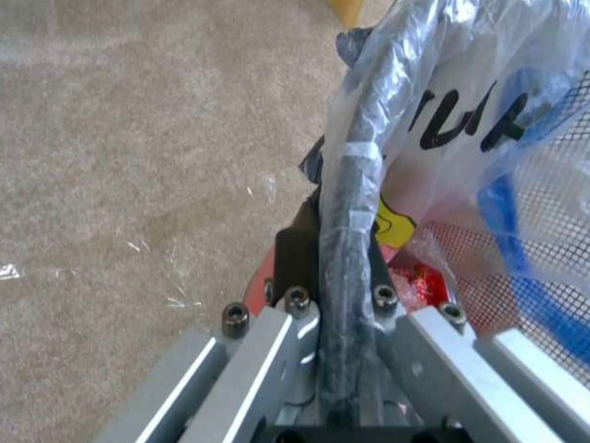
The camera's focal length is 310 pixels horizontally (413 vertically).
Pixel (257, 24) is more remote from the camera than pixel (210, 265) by 26.3 cm.
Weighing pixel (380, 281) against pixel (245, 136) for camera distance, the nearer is pixel (380, 281).
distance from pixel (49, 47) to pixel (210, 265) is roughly 44.3 cm
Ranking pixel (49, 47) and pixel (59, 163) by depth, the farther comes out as pixel (49, 47).
